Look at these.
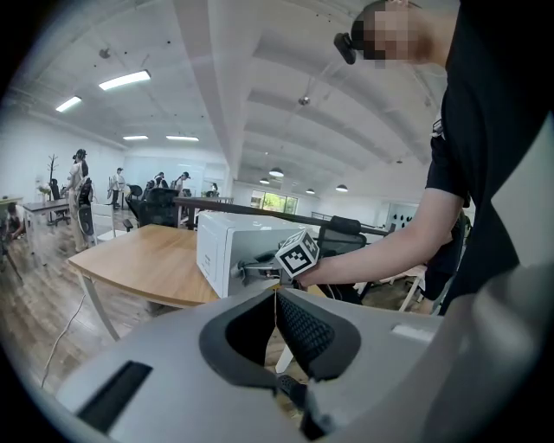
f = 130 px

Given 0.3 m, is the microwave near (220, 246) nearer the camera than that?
No.
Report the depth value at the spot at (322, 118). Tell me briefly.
The spot at (322, 118) is at a depth of 2.68 m.
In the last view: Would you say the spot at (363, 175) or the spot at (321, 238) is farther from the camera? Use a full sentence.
Of the two, the spot at (363, 175) and the spot at (321, 238), the farther is the spot at (363, 175).
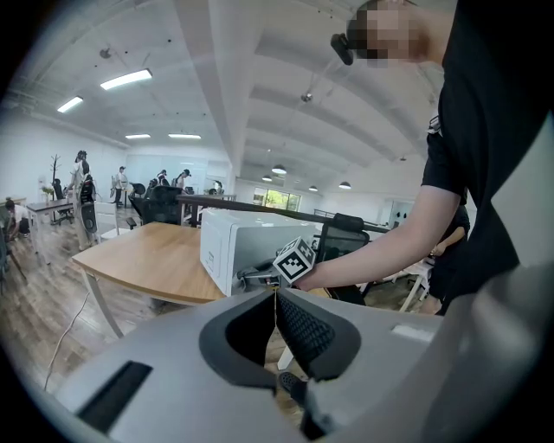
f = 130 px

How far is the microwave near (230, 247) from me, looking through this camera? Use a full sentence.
The microwave near (230, 247) has a depth from the camera of 0.35 m.
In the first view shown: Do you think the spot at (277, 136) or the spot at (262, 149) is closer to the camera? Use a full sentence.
Of the two, the spot at (277, 136) and the spot at (262, 149), the one nearest the camera is the spot at (277, 136).
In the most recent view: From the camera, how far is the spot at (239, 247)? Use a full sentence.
The distance between the lens and the spot at (239, 247) is 0.34 m.
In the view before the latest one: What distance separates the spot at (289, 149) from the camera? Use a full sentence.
Measured from the camera, the spot at (289, 149) is 4.44 m away.
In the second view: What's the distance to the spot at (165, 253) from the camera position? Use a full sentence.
In camera coordinates, the spot at (165, 253) has a depth of 0.55 m.
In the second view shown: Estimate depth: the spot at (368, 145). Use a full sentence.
The picture puts the spot at (368, 145) at a depth of 3.32 m.
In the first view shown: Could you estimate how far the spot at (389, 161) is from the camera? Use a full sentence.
The spot at (389, 161) lies at roughly 3.66 m from the camera.
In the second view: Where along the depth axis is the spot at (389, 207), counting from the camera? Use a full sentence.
From the lens, the spot at (389, 207) is about 4.33 m away.
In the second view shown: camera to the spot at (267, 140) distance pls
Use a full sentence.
The z-distance from the camera to the spot at (267, 140) is 4.16 m.
